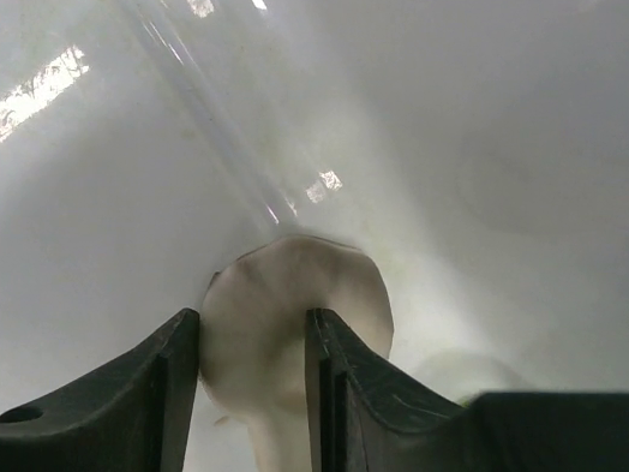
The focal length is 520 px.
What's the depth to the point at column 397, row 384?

Around 3.5 inches

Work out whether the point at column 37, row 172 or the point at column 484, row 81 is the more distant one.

The point at column 484, row 81

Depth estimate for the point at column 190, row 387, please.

Around 5.1 inches

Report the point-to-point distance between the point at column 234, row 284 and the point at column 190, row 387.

Around 1.2 inches

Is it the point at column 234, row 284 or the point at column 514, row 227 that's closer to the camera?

The point at column 234, row 284

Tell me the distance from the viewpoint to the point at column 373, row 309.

Around 6.1 inches

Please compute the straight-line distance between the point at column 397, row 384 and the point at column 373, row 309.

Around 2.7 inches

